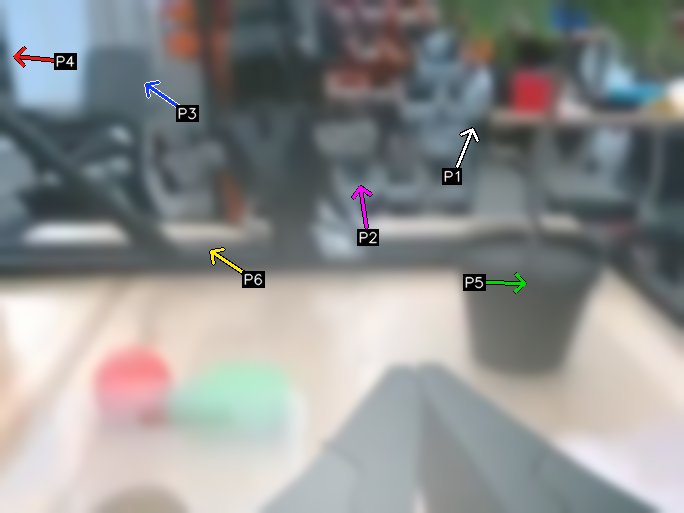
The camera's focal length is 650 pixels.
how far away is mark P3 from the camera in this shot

about 7 ft

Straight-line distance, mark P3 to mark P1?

about 4 ft

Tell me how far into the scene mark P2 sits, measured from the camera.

about 7 ft

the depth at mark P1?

about 7 ft

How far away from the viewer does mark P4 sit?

about 15 ft

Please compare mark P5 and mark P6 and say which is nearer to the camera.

mark P5

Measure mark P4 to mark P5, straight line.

about 16 ft

